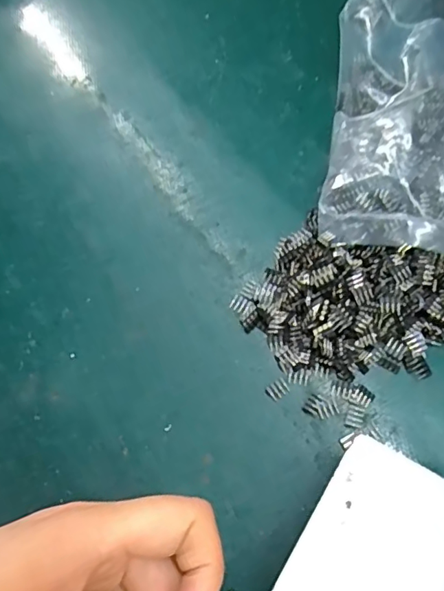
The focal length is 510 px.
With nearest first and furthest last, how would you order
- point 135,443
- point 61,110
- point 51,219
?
point 135,443 → point 51,219 → point 61,110

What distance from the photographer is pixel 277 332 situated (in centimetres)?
24.2

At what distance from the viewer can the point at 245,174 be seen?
0.950ft

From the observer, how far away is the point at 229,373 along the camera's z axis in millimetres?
240

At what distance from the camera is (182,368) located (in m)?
0.24

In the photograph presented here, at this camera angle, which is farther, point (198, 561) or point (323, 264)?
point (323, 264)

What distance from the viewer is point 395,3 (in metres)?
0.29

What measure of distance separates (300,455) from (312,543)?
0.05 m

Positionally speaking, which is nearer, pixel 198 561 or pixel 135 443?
pixel 198 561

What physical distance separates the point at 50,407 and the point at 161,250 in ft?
0.31

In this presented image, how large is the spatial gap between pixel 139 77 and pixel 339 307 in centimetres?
19.3

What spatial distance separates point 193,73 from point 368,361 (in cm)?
20.2

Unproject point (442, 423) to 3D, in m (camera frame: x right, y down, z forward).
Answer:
(0.099, 0.058, 0.221)

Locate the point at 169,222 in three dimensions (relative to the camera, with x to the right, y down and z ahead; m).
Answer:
(-0.028, -0.038, 0.279)

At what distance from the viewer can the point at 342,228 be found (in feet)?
0.82

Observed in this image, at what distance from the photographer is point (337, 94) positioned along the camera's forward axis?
298mm

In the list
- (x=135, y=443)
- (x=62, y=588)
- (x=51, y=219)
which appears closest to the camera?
(x=62, y=588)

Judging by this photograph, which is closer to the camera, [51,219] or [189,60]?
[51,219]

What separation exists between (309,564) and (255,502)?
0.04m

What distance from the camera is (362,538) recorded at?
177 mm

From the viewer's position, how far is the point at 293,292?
24.2 cm

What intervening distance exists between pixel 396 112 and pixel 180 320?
15.3 centimetres

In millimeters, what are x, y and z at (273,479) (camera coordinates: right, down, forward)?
(22, 81, 218)
